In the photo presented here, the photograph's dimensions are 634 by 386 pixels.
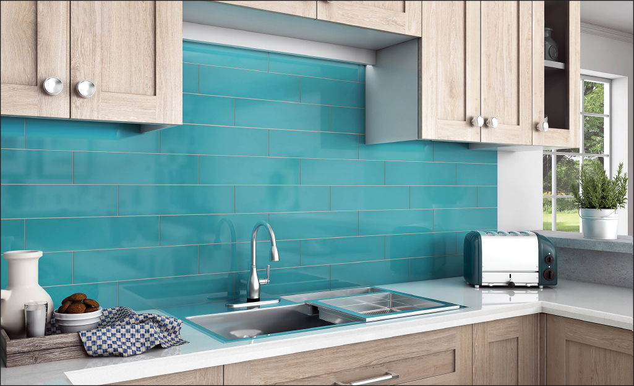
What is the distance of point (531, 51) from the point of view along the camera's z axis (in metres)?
2.31

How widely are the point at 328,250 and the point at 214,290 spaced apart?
53 cm

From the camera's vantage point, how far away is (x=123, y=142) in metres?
1.80

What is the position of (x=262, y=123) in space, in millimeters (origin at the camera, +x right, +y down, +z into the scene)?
(-218, -280, 2072)

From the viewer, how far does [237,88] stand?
6.63ft

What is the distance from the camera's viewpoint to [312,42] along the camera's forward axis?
7.04ft

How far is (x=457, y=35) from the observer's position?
2086 mm

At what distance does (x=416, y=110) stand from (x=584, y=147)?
6.16 feet

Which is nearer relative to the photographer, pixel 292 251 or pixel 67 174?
pixel 67 174

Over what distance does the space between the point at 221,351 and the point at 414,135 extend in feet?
3.65

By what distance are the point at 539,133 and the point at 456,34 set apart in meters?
0.63

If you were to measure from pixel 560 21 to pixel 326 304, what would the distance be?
172 centimetres

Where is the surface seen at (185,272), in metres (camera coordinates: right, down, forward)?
(-0.49, 0.30, 1.93)

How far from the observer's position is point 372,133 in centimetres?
227

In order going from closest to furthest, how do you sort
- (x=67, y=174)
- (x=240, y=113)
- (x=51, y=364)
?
(x=51, y=364) < (x=67, y=174) < (x=240, y=113)

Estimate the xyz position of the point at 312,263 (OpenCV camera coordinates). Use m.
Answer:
(-0.02, 0.30, 2.21)

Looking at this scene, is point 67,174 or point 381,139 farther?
point 381,139

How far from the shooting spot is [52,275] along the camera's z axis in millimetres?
1690

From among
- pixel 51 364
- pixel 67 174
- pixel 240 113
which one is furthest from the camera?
pixel 240 113

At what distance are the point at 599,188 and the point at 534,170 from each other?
0.55 metres

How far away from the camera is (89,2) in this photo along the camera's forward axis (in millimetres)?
1431

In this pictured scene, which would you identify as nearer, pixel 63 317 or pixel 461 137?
pixel 63 317

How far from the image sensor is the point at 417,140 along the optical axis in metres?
2.48
